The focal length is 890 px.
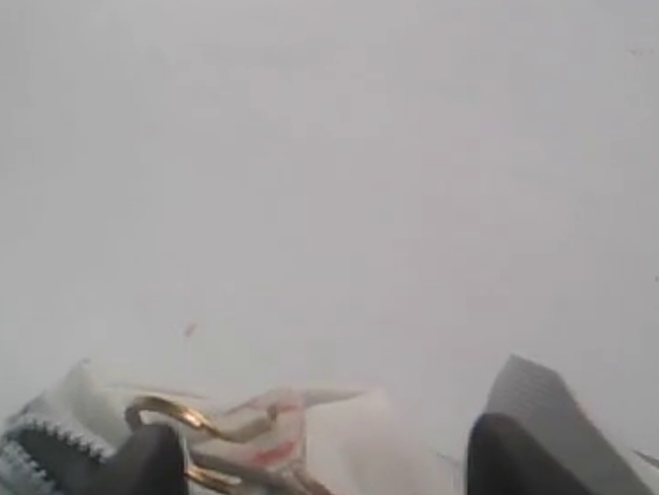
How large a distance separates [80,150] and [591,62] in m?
0.286

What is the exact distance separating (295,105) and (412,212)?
6.8 cm

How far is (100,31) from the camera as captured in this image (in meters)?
0.355

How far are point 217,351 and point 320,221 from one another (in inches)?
2.98

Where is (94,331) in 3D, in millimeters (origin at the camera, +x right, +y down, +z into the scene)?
(-79, 28, 296)

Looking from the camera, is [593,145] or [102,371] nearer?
[102,371]

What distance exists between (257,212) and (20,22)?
0.115 metres

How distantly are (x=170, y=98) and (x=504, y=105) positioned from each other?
0.560 feet

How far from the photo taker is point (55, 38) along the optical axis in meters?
0.344

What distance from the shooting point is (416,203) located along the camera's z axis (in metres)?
0.386

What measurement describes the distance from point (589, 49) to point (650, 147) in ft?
0.208

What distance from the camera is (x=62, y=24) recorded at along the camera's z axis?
349 mm

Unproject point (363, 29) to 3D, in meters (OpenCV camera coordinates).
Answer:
(0.016, -0.102, 0.423)

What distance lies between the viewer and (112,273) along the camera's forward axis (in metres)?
0.309

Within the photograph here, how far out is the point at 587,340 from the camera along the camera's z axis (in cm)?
38.9

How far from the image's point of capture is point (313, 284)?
343 mm

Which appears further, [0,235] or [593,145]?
[593,145]

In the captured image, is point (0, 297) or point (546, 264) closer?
point (0, 297)

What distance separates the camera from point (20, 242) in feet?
0.981

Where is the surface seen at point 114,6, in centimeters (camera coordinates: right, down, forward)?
(-8.8, -9.8, 36.5)

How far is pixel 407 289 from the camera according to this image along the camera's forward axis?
362mm
